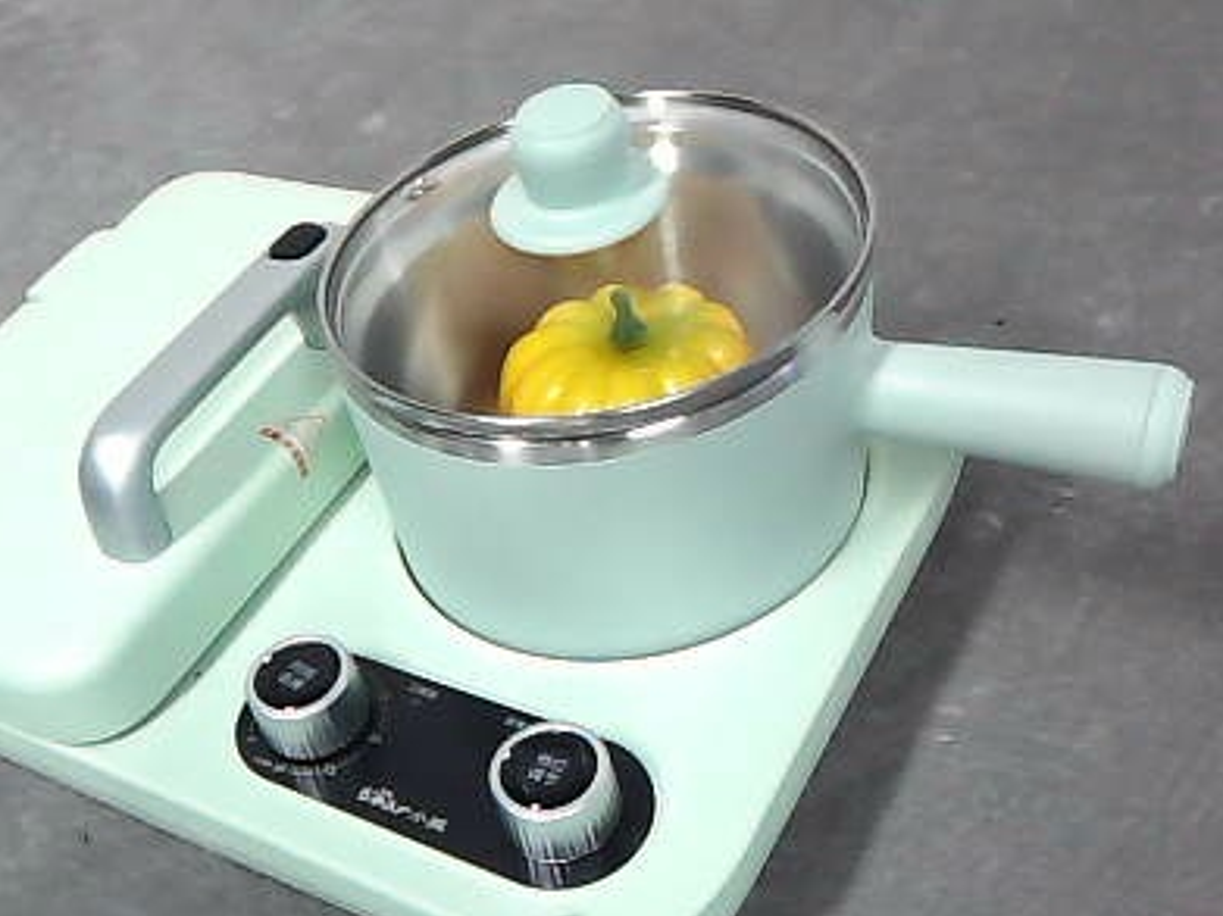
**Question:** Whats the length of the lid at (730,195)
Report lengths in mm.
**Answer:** Roughly 154 mm

